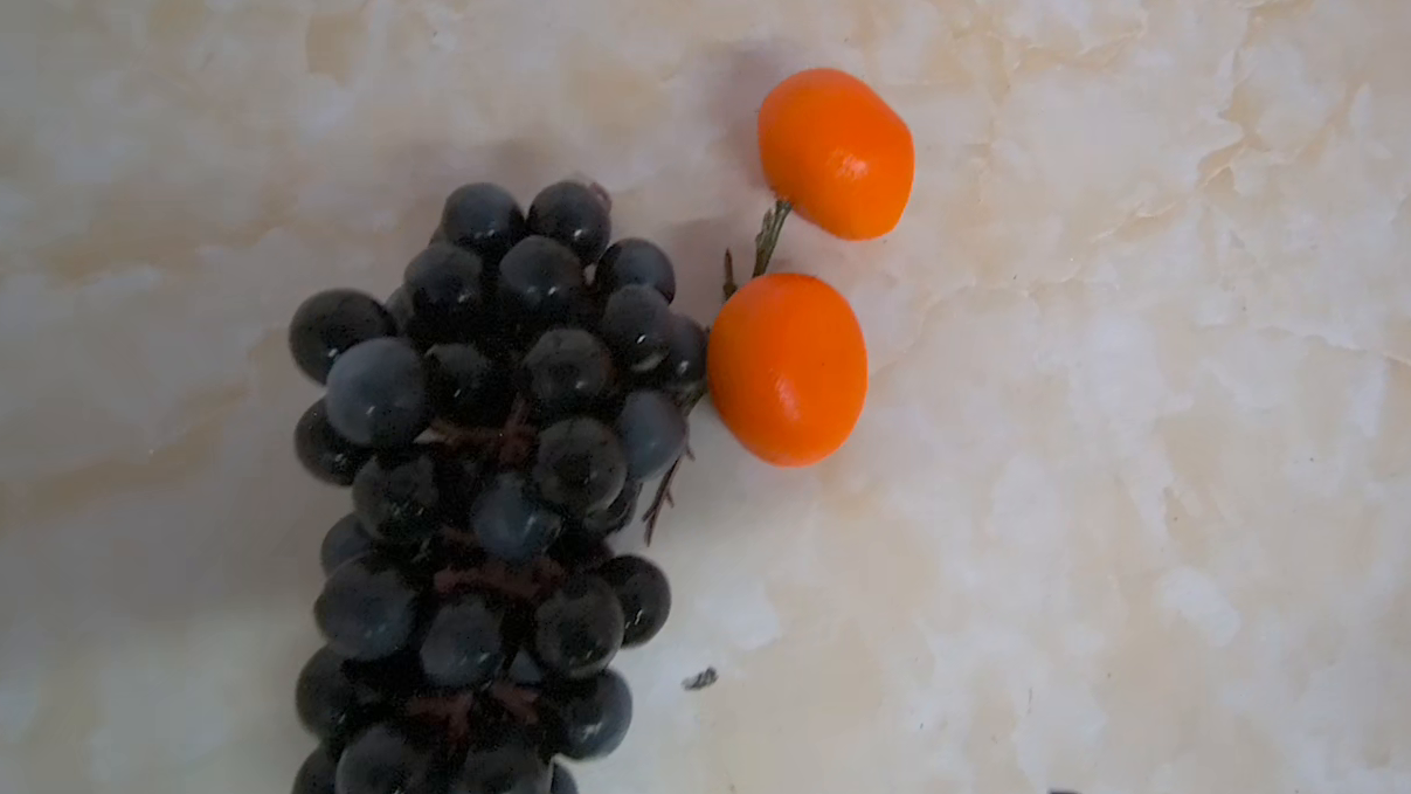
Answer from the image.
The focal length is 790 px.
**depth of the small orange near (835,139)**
It's about 18.4 cm away.

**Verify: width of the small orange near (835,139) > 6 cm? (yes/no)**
No

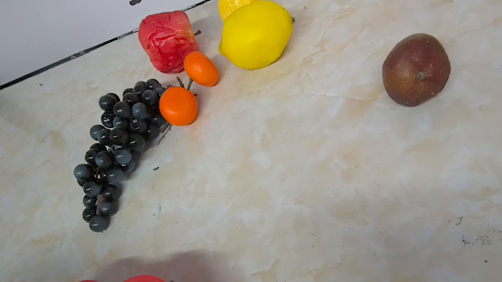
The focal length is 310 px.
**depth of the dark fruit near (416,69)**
It's about 24.4 cm away.

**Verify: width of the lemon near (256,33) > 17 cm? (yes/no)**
No

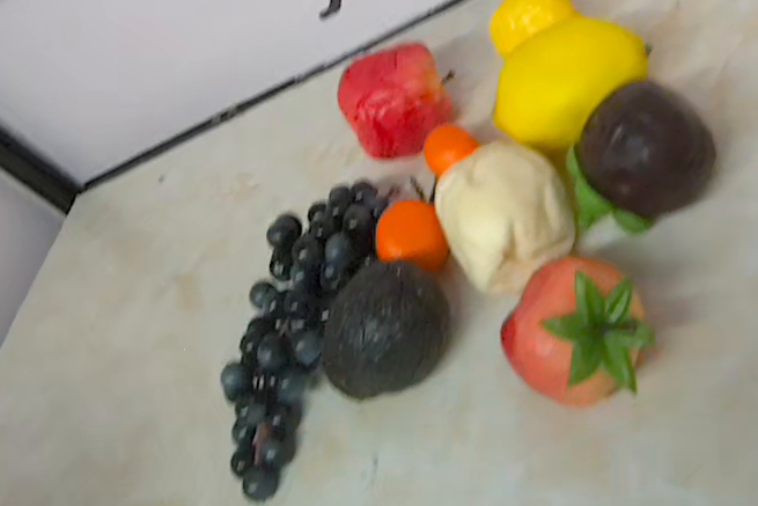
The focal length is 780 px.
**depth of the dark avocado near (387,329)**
It's about 38.6 cm away.

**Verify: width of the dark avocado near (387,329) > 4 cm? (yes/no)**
Yes

